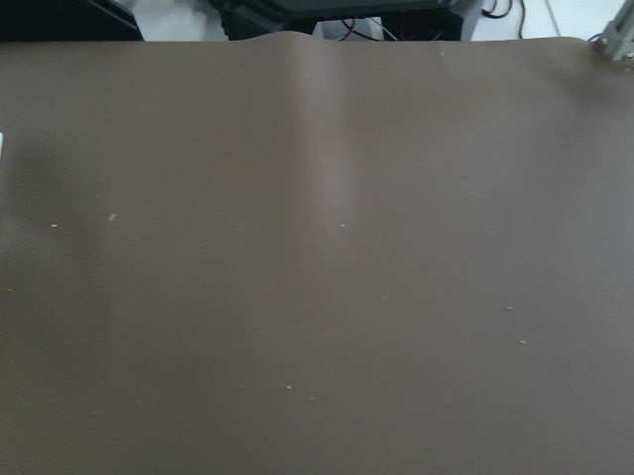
distance to pixel (589, 114) minus distance to pixel (254, 320): 7.3 cm
camera range to pixel (79, 377): 33.0 cm
depth to pixel (8, 455): 30.9 cm
pixel (4, 80) z-depth: 45.1 cm
lens-to-pixel (467, 195) distance: 38.5 cm
pixel (4, 80) / pixel (467, 195) distance: 45.4 cm
